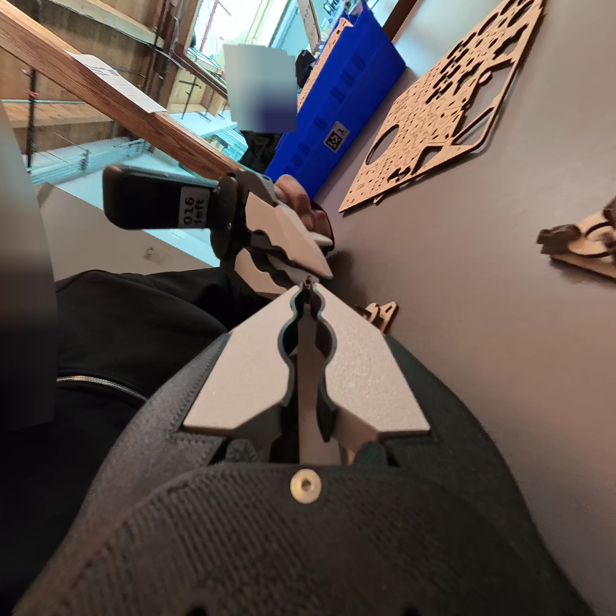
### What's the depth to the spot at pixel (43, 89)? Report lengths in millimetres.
3096

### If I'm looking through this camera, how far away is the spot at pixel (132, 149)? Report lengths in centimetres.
465.4

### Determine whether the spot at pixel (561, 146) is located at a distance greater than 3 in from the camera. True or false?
True.

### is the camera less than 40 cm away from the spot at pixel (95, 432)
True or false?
True.

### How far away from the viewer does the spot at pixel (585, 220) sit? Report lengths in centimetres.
9.5

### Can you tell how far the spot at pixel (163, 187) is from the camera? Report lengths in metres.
0.206

